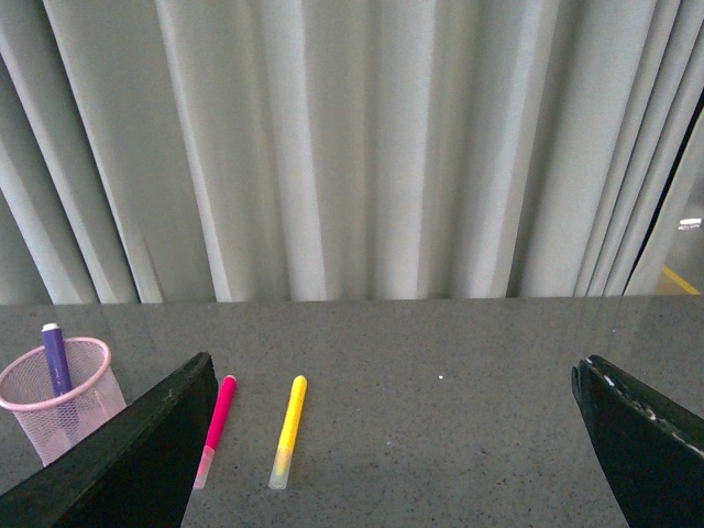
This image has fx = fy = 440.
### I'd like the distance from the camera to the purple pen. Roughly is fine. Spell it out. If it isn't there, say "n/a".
thirty-eight centimetres

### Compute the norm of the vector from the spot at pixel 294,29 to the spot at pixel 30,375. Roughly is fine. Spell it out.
forty-four centimetres

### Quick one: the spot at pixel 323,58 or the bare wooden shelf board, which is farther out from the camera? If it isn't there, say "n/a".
n/a

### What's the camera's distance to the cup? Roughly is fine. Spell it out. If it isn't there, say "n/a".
thirty-five centimetres

